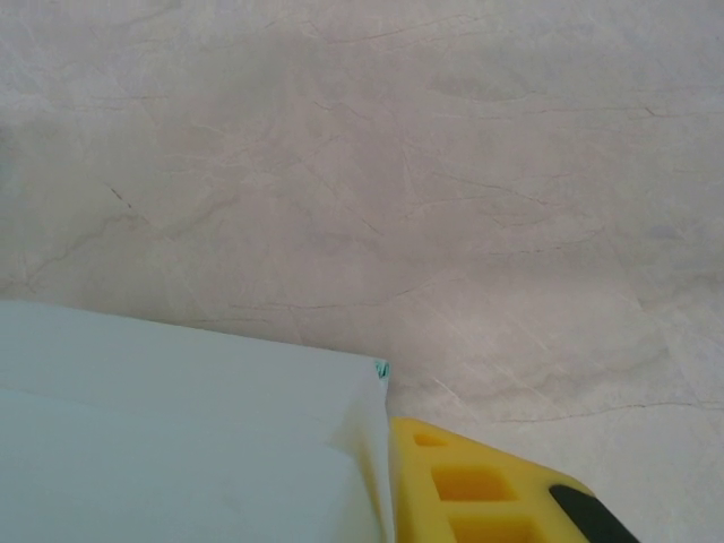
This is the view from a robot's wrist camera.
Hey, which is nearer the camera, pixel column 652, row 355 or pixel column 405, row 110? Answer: pixel column 652, row 355
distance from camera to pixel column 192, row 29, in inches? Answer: 10.1
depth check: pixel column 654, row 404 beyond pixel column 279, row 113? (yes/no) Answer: No
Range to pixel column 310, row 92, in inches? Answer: 9.4
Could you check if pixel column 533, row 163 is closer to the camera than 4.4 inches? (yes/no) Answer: No
